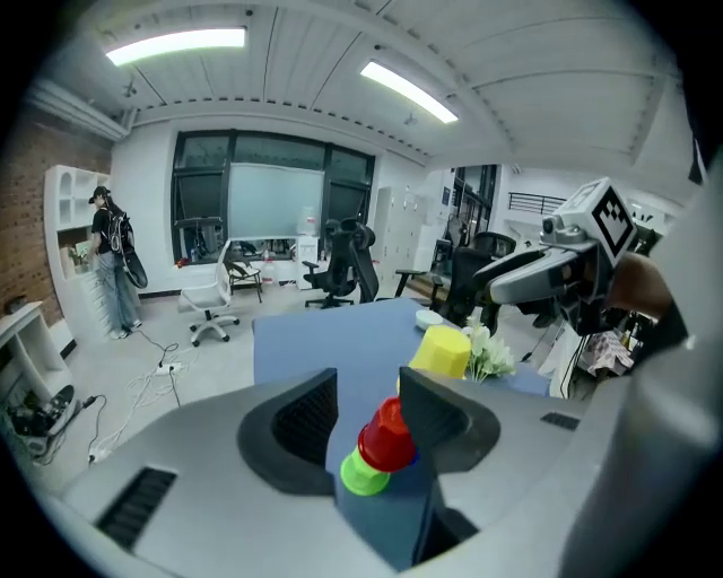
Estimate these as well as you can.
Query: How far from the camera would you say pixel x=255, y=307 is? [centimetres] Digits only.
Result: 197
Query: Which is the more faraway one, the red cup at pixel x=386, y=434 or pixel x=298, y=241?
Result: pixel x=298, y=241
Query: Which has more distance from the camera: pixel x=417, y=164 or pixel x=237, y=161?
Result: pixel x=417, y=164
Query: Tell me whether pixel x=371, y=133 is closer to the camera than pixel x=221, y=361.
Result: no
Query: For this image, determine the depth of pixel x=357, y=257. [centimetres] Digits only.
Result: 108
